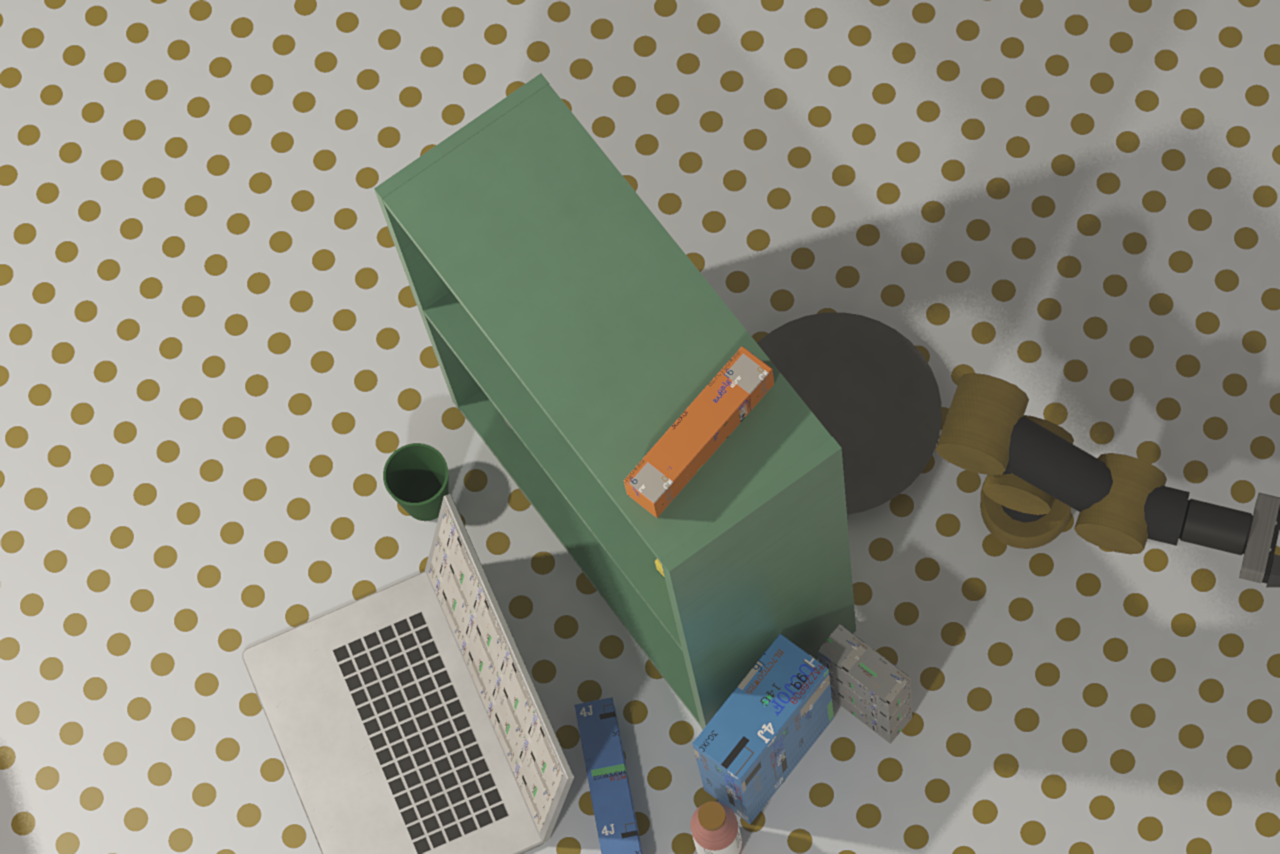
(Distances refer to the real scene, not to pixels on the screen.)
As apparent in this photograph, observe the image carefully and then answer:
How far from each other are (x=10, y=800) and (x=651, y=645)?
754 mm

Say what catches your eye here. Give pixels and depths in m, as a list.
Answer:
- box (764, 728): 3.985 m
- bottle (716, 829): 4.024 m

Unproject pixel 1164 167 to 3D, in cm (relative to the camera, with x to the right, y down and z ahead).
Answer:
(62.1, -30.7, 438.9)

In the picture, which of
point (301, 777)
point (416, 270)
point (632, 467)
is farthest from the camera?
point (301, 777)

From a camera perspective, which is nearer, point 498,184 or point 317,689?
point 498,184

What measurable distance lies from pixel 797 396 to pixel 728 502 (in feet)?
0.420

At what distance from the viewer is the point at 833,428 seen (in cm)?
430.9

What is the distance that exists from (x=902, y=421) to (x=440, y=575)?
56.6 centimetres

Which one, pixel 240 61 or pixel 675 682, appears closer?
pixel 675 682

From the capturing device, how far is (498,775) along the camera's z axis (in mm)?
4194

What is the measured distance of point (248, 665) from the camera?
426.0cm

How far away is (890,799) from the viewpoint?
416.2 cm

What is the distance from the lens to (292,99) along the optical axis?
450.7 centimetres

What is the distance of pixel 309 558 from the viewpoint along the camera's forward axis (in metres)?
4.310

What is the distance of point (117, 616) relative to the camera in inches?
169.49

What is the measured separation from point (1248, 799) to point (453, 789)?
0.890 meters

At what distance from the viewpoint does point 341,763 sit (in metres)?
4.213

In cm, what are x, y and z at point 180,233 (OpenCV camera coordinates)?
(-55.2, -23.3, 446.0)
